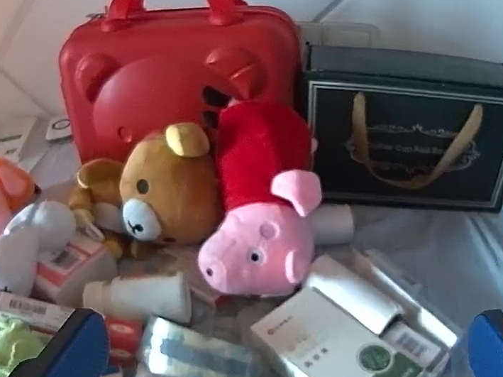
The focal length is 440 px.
check: width of the brown bear plush at pixel x=161, y=197 < 70 millimeters?
Answer: No.
Tell me the actual length of the pink plush at pixel x=260, y=252. Use millimetres. Digits only.
Answer: 190
What's the camera's distance to the brown bear plush at pixel x=161, y=197? Use millimetres. Digits only.
Answer: 417
Measure the pink plush at pixel x=260, y=252 to the brown bear plush at pixel x=161, y=197, straight line. Use millimetres. Digits only.
Answer: 111
